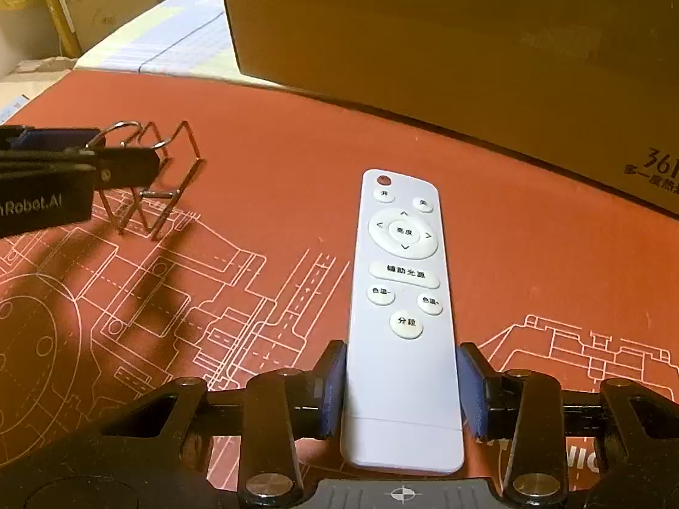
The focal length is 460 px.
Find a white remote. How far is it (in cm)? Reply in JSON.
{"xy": [401, 407], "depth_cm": 12.5}
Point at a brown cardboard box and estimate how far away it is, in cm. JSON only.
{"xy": [604, 46], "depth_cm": 17.9}
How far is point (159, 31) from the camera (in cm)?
40.4
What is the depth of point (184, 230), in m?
0.217
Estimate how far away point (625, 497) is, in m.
0.051
